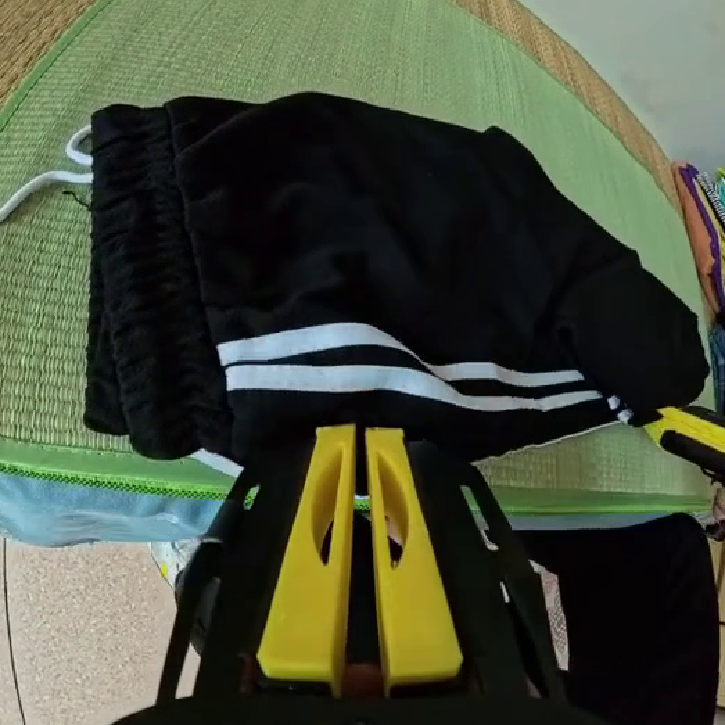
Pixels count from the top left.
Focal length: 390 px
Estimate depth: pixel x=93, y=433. It's 18.2 cm away.
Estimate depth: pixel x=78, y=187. It's 20.6 cm away.
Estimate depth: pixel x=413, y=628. It's 5.9 cm away.
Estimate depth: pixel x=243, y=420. It's 17.7 cm away.
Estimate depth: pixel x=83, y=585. It's 54.5 cm away.
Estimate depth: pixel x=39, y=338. It's 17.8 cm away.
